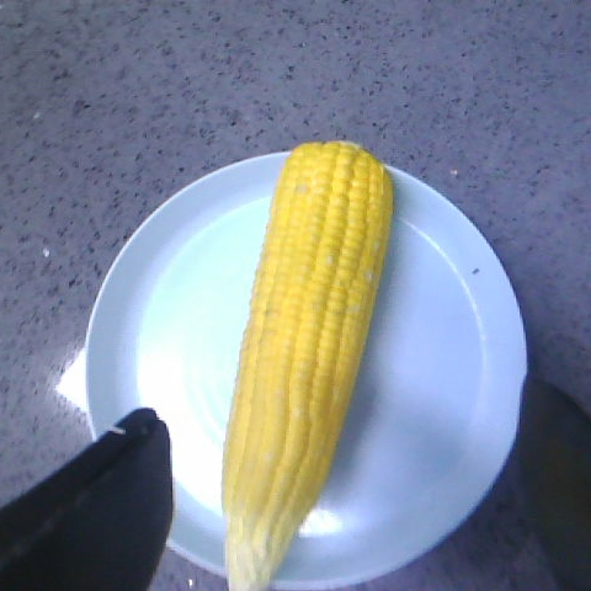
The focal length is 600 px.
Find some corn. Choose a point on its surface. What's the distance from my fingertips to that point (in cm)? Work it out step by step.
Where the fingertips would meet: at (351, 447), depth ~ 11.7 cm
Corn: at (330, 214), depth ~ 23.3 cm
Ahead = object depth - fingertip depth = 23.3 - 11.7 = 11.6 cm
Right of the fingertips ~ -0.5 cm
Down from the fingertips ~ -5.7 cm
Total distance = sqrt(ahead**2 + right**2 + down**2) = sqrt(11.6**2 + (-0.5)**2 + (-5.7)**2) = 12.9 cm
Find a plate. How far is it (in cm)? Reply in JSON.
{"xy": [429, 434], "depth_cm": 26.1}
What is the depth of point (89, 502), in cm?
8.3
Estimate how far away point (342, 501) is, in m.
0.256
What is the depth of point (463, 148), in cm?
29.0
